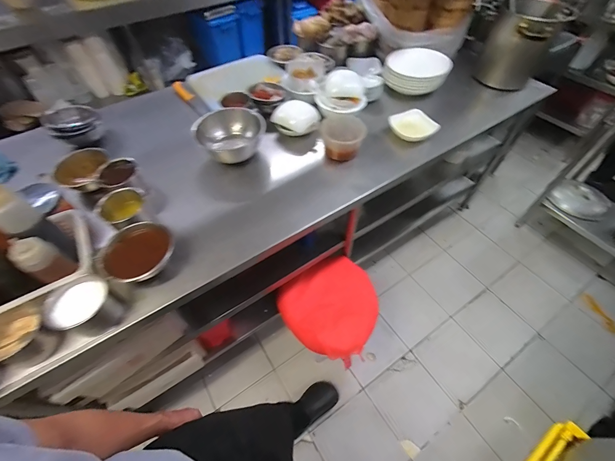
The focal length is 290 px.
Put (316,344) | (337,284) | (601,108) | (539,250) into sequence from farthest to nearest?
(601,108), (539,250), (337,284), (316,344)

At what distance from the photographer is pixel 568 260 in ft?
5.550

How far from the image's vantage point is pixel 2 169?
103.2 centimetres

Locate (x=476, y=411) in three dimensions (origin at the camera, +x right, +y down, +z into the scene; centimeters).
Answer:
(74.2, 79.4, 125.5)

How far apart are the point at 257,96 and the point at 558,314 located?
1.839 m

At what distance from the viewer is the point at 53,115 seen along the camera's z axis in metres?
1.083

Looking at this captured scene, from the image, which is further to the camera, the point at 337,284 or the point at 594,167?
the point at 594,167

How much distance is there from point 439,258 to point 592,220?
0.842m

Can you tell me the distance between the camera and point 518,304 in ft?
5.054

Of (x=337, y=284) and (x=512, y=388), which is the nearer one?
(x=337, y=284)

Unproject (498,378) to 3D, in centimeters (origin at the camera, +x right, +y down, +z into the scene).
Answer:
(89.0, 69.1, 133.4)

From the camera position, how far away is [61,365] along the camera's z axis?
639mm

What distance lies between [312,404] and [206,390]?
1.686 ft

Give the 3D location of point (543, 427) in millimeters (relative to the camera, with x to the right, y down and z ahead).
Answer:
(983, 822, 1191)

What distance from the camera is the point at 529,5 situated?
3.946ft

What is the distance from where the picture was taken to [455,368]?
1.368 meters

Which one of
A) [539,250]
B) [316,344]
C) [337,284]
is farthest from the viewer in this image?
[539,250]

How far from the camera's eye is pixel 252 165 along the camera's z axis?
1011 millimetres

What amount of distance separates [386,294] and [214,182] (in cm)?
109.5

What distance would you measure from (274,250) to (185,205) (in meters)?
0.437

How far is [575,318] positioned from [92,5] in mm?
2252

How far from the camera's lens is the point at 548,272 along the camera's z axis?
1.708 m

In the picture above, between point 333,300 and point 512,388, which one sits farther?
point 512,388
